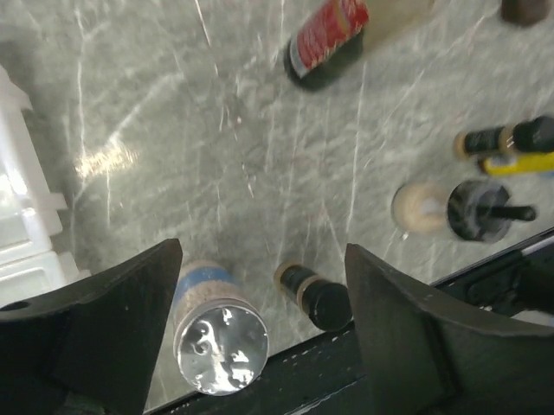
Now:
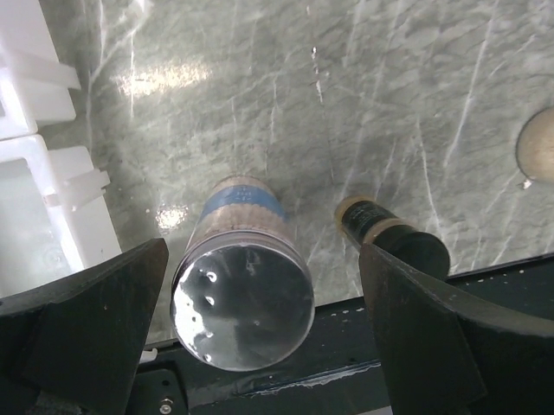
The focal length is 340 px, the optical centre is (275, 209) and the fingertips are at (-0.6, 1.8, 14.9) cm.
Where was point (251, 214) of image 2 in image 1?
[217, 287]
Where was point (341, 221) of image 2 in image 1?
[280, 283]
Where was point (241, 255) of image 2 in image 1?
[219, 313]
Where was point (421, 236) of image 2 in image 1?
[332, 286]
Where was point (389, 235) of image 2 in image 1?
[312, 288]
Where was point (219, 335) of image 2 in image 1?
[210, 370]
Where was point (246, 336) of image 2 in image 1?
[228, 368]
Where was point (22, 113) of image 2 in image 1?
[43, 238]
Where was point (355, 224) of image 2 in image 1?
[290, 283]
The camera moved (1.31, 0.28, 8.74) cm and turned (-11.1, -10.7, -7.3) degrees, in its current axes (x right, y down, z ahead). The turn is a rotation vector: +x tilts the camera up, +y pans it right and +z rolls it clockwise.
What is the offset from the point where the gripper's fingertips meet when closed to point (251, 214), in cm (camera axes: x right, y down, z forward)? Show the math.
Same point in image 1: (217, 287)
Lens distortion: small
Corrected for the turn = (217, 287) rotated by (11.1, 10.7, 7.3) degrees = (277, 215)
Disparity in x = 277 - 251 = 26 px
Pixels from centre = 277 - 275 = 2 px
Depth = (focal length * move right - pixels from centre * move ahead) / disparity = (340 * 1.31 - 2 * 8.74) / 26 = (445.4 - 17.48) / 26 = 427.92 / 26 = 16.5 cm
Right of the camera = (x - centre x) * depth / focal length = (251 - 275) * 16.5 / 340 = -1.2 cm
Down from the camera = (y - centre y) * depth / focal length = (214 - 209) * 16.5 / 340 = 0.2 cm
Offset = (right, down, depth) - fingertips = (-1.2, 0.2, 16.5) - (-0.6, 1.8, 14.9) = (-0.6, -1.6, 1.6) cm
If I closed now, would that point be between the fingertips? no
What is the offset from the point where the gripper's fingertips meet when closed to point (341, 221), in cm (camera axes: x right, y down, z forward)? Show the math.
Same point in image 1: (280, 283)
Lens distortion: small
Corrected for the turn = (280, 283) rotated by (11.1, 10.7, 7.3) degrees = (338, 221)
Disparity in x = 338 - 341 = -3 px, too small to triangulate
Estimated depth ~ 27.1 cm
Right of the camera = (x - centre x) * depth / focal length = (341 - 275) * 27.1 / 340 = 5.3 cm
Down from the camera = (y - centre y) * depth / focal length = (221 - 209) * 27.1 / 340 = 1.0 cm
Offset = (right, down, depth) - fingertips = (5.3, 1.0, 27.1) - (-0.6, 1.8, 14.9) = (5.9, -0.8, 12.2) cm
If I closed now, would that point be between the fingertips? no
